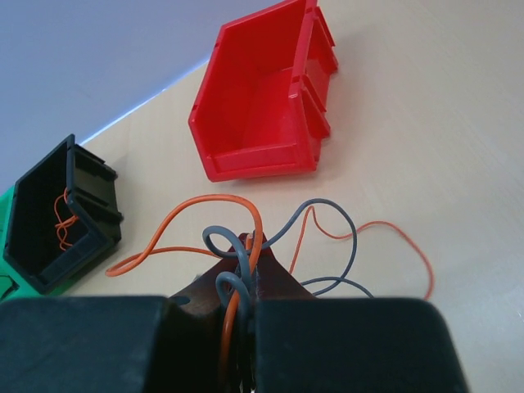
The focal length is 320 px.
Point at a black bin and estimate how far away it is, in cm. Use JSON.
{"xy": [71, 172], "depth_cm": 39.7}
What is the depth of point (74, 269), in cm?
38.2
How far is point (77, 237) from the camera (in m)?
0.463
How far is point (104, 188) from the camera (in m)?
0.446
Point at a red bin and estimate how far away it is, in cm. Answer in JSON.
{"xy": [259, 124], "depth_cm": 37.9}
